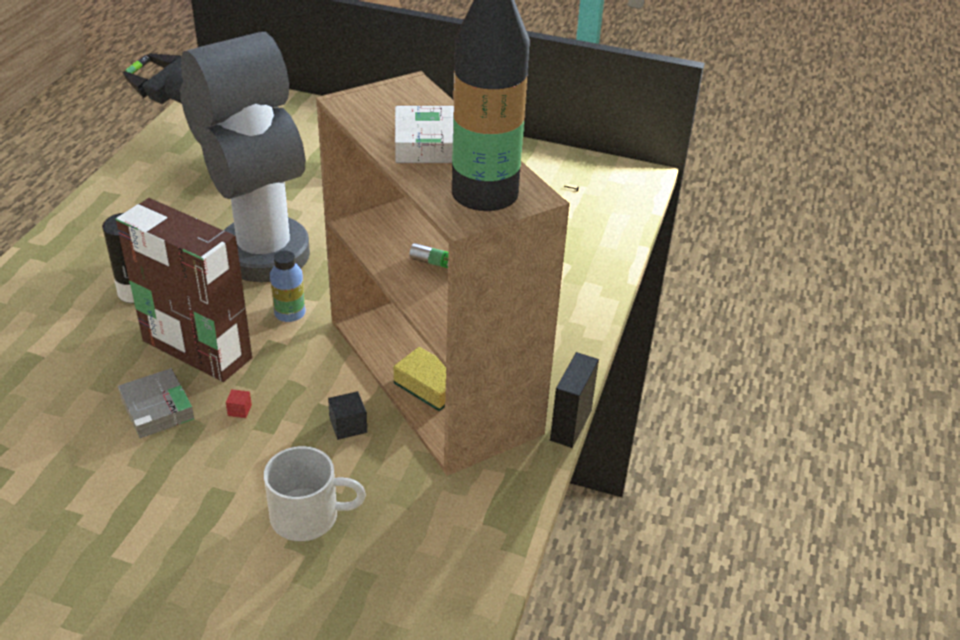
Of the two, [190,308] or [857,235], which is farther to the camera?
[857,235]

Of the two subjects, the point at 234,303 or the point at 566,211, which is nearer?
the point at 566,211

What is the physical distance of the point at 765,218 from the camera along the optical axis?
3.463 m

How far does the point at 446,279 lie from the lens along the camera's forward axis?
1.398 meters

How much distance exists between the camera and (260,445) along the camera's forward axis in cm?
142.7

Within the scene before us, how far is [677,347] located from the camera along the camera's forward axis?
2.979 metres

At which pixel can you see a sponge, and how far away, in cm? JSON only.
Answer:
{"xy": [422, 377], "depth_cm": 147.4}

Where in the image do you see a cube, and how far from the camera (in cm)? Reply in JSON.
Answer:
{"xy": [238, 403], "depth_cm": 144.8}

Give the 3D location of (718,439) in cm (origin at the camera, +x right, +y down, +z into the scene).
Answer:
(59.7, 29.9, 272.2)

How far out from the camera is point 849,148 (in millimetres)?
3807

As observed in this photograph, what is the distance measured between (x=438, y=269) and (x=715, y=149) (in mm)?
2565

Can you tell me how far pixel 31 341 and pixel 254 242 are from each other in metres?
0.350

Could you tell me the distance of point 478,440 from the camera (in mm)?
1389

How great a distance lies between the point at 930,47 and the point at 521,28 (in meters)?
3.879

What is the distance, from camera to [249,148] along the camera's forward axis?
1.552 meters

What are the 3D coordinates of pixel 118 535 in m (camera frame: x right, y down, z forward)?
(-0.435, 0.259, 1.309)

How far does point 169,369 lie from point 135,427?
10.1 centimetres

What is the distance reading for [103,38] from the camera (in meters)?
4.225

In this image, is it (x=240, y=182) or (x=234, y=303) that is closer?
(x=234, y=303)
